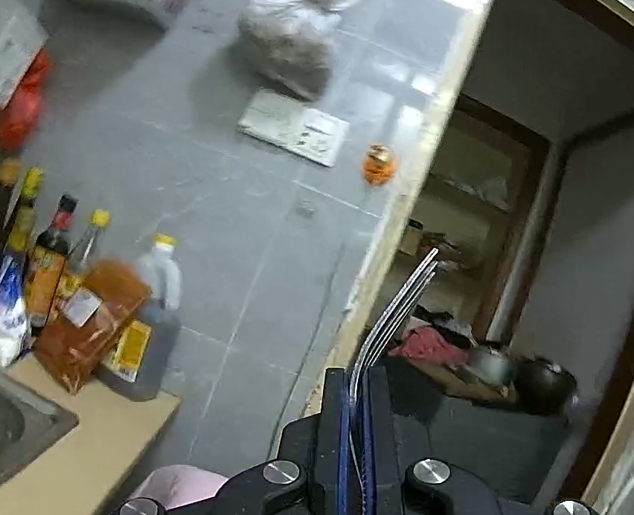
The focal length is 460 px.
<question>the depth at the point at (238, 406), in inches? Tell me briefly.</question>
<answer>I'd estimate 29.6 inches.</answer>
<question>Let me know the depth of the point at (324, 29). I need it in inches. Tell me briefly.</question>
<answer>Roughly 27.0 inches from the viewpoint.</answer>
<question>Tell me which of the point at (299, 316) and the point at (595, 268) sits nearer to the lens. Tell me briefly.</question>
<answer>The point at (299, 316) is nearer the lens.</answer>
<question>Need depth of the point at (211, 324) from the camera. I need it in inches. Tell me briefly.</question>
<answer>Its depth is about 29.5 inches.</answer>
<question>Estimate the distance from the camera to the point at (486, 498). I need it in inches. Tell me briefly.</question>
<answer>Maybe 2.7 inches.</answer>
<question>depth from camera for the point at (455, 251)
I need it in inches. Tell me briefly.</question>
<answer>84.6 inches or so.</answer>
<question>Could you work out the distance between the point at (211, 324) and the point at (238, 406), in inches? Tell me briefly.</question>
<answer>My estimate is 5.9 inches.</answer>
